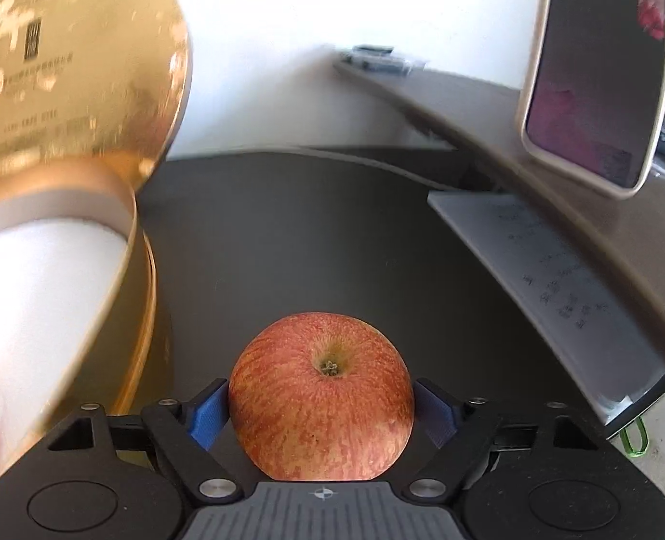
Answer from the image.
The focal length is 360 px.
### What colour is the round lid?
The round lid is gold.

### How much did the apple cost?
Can't tell from the photo.

### Distance of the red-streaked apple at (321, 393) relative to the spot at (552, 287), in cm? Number only.
27.3

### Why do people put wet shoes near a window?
The moving air and sunlight help them dry faster.

### The spot at (552, 287) is how far from the camera, in cm? Number only.
28.3

### Compared with the box at (32, 210), is the red-streaked apple at (321, 393) closer to the camera?
yes

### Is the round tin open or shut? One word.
Open

